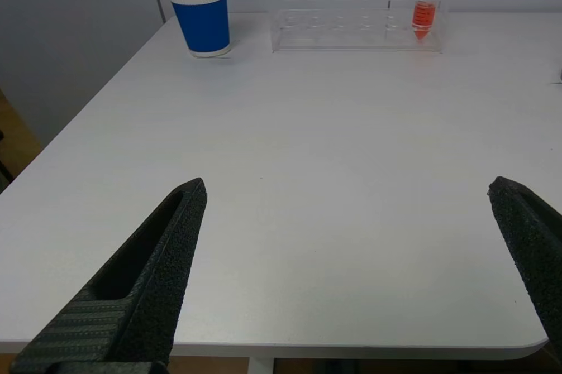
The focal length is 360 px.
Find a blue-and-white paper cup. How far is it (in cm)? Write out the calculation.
Pixel: (209, 24)
Edge pixels: (181, 29), (228, 25)
Size in pixels = √((228 - 181)² + (29 - 25)²) = 47 px
True size ≈ 6.2 cm
Depth = focal length · true size / size in pixels = 360 · 6.2 / 47 = 47.5 cm
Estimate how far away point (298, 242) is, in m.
0.266
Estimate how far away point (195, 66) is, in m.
0.496
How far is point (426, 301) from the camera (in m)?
0.230
